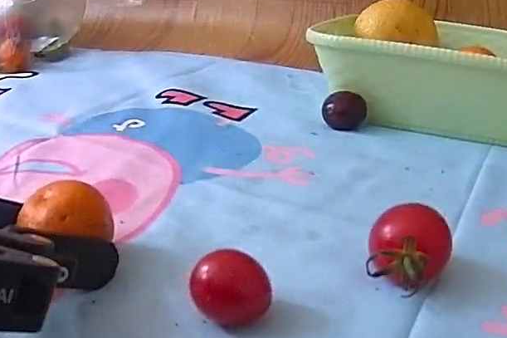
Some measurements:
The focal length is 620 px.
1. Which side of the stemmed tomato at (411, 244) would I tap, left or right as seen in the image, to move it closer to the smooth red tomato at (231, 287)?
right
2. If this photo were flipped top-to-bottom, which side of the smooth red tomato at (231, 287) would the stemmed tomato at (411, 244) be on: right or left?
right
